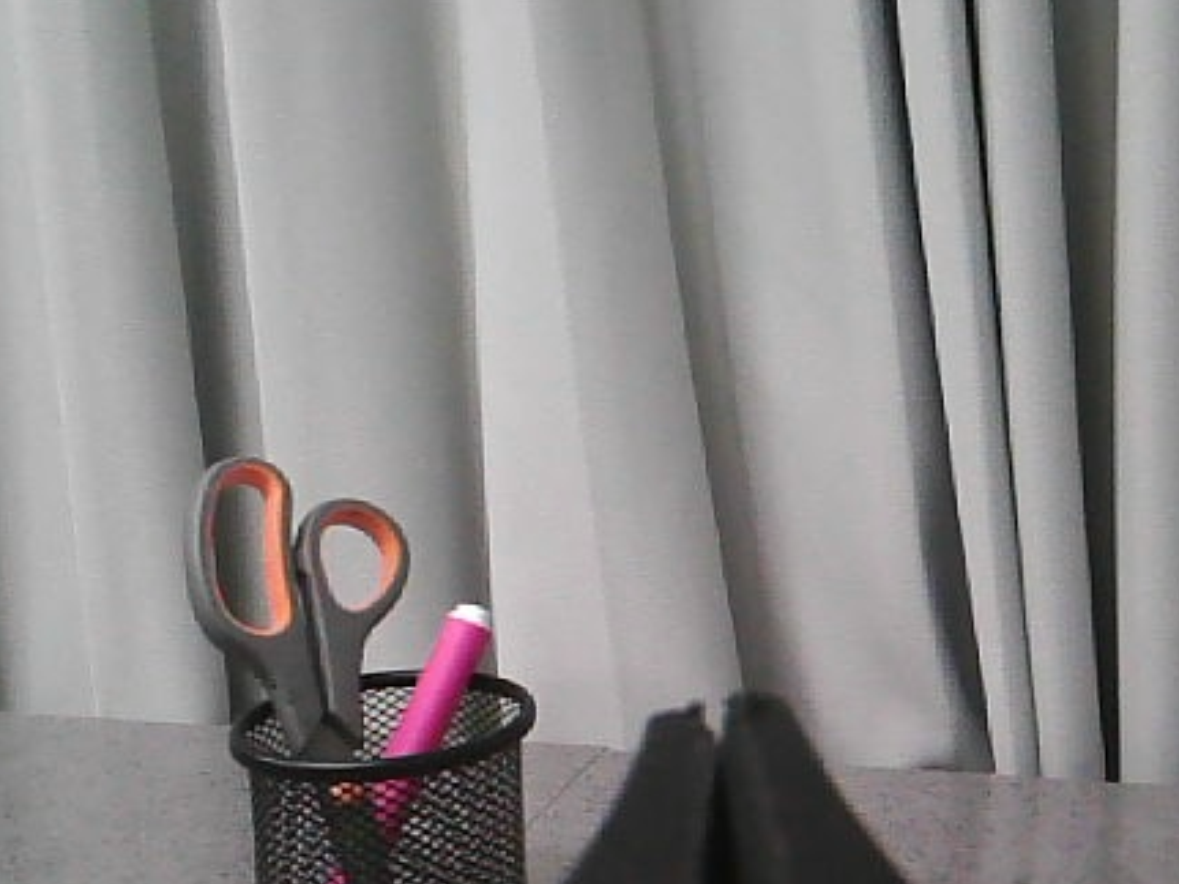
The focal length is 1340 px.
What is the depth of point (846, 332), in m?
0.639
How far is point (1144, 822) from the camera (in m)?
0.558
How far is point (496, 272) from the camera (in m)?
0.651
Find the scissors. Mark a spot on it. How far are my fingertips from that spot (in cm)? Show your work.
Where the fingertips would meet: at (732, 803), depth ≈ 11.7 cm
Scissors: at (305, 652), depth ≈ 42.7 cm
Forward = object depth - fingertip depth = 42.7 - 11.7 = 31.0 cm
Right of the fingertips ≈ -13.4 cm
Down from the fingertips ≈ 3.6 cm
Straight-line distance = sqrt(forward^2 + right^2 + down^2) = sqrt(31.0^2 + (-13.4)^2 + 3.6^2) = 34.0 cm
